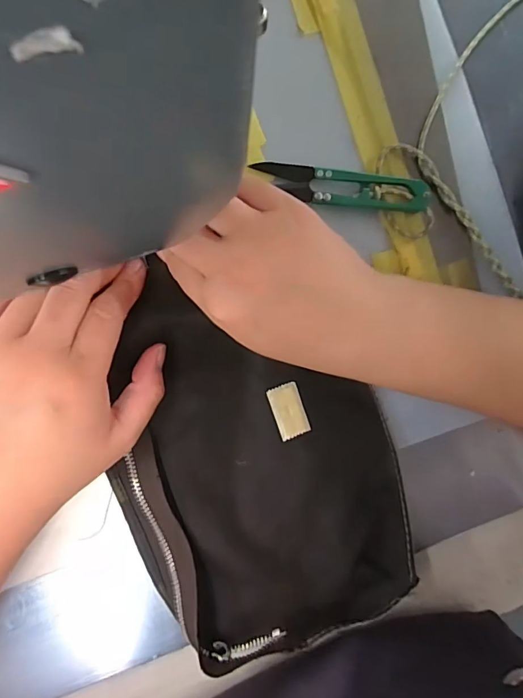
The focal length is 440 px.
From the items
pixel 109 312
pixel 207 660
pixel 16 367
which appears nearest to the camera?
pixel 16 367

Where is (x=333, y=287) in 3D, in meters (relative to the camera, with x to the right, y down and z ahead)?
(0.034, -0.029, 0.209)

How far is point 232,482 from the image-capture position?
0.261m

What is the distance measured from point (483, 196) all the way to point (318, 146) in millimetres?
108

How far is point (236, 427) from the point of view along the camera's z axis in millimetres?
262

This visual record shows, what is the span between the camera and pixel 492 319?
22.3cm

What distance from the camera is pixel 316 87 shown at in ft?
0.871

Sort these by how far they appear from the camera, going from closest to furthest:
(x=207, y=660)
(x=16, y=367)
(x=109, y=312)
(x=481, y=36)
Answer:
(x=16, y=367), (x=109, y=312), (x=207, y=660), (x=481, y=36)

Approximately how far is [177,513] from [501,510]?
0.774ft

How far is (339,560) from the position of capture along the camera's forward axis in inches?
10.62

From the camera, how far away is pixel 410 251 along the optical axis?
272 mm

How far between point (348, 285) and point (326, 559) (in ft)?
0.556

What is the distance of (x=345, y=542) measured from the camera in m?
0.271

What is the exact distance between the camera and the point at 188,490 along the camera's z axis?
25.6 cm

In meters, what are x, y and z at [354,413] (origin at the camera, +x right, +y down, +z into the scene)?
(0.056, 0.039, 0.267)

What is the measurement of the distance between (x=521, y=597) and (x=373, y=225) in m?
0.269

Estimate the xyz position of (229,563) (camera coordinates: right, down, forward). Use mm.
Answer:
(-19, 127, 262)

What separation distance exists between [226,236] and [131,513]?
16.7cm

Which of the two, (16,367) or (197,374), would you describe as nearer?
(16,367)

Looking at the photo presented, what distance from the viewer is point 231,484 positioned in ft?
0.855

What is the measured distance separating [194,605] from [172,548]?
0.108 feet

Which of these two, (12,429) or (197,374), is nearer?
(12,429)

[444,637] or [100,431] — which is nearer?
[100,431]
